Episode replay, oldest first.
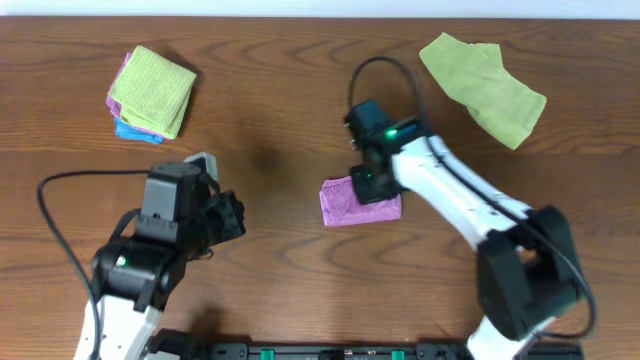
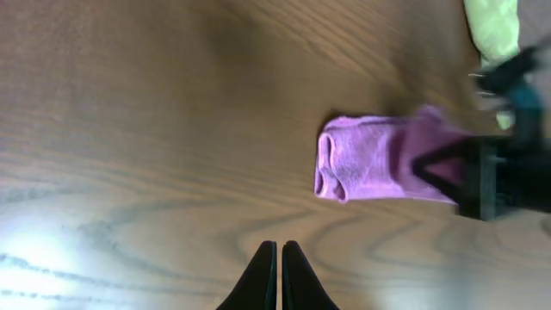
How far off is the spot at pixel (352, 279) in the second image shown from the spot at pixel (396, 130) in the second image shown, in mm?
Around 198 mm, point to point.

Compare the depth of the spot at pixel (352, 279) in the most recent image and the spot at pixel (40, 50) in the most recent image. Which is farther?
It's the spot at pixel (352, 279) in the most recent image.

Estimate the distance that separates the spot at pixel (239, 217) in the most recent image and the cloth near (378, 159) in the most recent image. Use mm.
Best guess: 185 mm.

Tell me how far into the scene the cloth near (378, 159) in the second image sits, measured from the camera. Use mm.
Maybe 347 mm.

